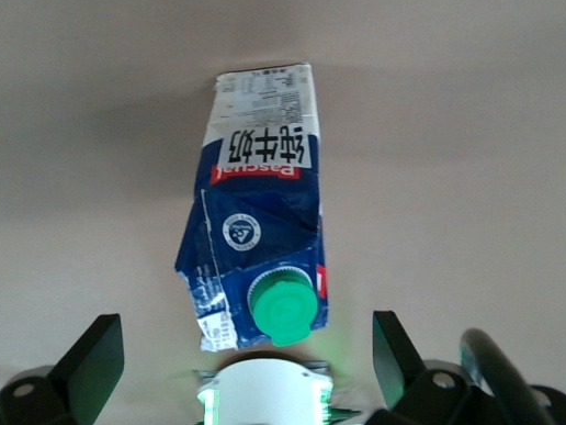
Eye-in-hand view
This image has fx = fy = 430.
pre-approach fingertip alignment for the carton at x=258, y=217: right by 0.3 centimetres / up by 3.0 centimetres
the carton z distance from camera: 20.1 centimetres
